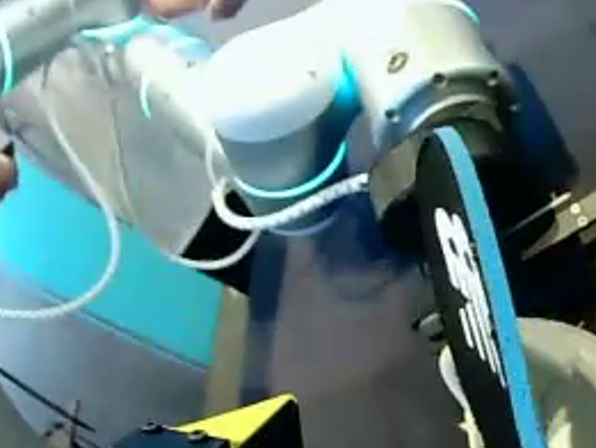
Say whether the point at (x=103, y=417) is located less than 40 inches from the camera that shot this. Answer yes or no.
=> No.
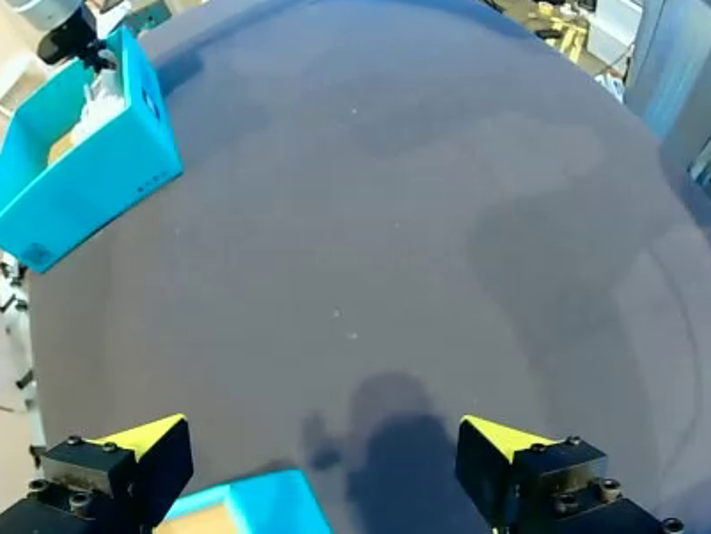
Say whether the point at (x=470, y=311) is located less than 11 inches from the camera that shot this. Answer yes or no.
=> No.
